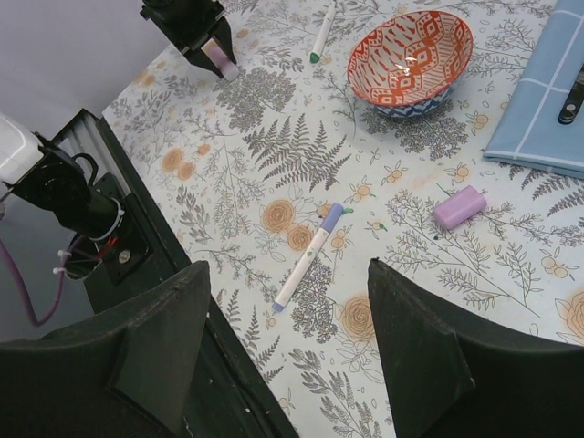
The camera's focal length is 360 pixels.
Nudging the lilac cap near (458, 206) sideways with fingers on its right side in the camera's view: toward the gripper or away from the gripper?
toward the gripper
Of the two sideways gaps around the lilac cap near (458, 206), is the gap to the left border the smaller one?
no
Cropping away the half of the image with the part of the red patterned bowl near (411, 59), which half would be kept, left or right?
left
